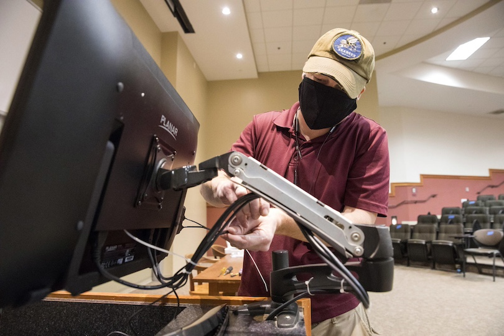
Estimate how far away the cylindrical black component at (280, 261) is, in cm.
68.4
